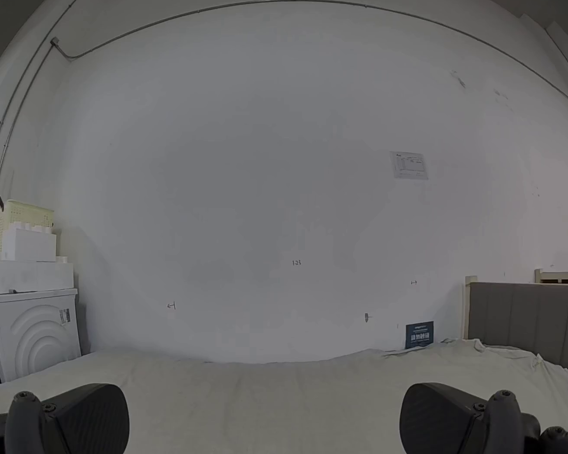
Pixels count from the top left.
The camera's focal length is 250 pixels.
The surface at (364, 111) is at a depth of 1.32 meters.
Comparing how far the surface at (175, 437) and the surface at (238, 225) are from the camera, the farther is the surface at (238, 225).
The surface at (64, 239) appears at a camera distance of 1.19 meters.
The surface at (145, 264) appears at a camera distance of 1.15 meters.
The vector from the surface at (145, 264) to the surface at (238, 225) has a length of 0.54 meters.
